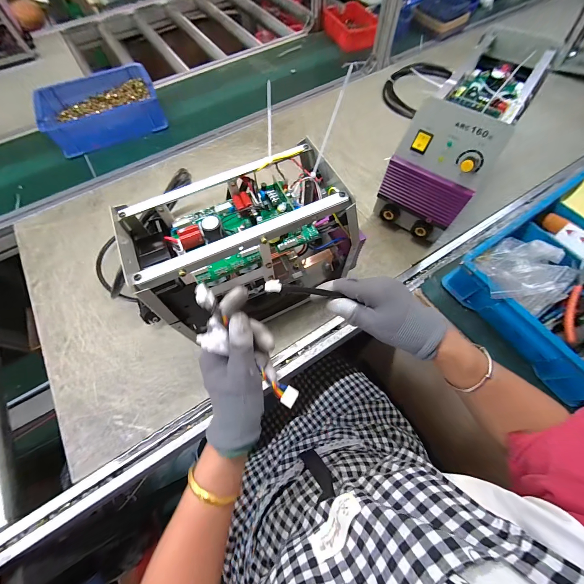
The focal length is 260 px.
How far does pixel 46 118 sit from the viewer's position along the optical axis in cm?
68.8

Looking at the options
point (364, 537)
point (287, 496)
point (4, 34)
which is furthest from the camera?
point (4, 34)

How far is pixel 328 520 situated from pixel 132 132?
96.4cm

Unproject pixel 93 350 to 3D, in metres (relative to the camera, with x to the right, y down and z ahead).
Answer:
(-0.370, 0.109, 0.482)

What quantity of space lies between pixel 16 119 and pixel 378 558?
164.3 cm

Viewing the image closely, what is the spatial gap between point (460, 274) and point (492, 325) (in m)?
0.099

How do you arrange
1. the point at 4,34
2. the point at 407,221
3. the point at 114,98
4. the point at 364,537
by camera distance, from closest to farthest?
the point at 364,537 → the point at 407,221 → the point at 114,98 → the point at 4,34

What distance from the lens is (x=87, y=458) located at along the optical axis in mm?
407

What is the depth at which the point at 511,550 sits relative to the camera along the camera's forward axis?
0.626 ft

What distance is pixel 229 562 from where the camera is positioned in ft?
1.532

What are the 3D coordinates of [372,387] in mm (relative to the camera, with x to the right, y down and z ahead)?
(190, 226, 613)

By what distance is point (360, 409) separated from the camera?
553mm

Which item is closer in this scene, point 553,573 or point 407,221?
point 553,573

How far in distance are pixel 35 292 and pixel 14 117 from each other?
0.982m

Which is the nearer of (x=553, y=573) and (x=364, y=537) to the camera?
(x=553, y=573)

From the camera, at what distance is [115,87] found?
2.486ft

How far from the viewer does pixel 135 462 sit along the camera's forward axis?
1.355 ft

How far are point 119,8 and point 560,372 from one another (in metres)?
1.902

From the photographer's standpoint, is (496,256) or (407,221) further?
(407,221)

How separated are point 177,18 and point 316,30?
2.043ft

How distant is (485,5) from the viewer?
1.020m

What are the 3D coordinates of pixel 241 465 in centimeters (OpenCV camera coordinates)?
(-5.6, 19.1, 28.6)

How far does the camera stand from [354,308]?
0.305 meters
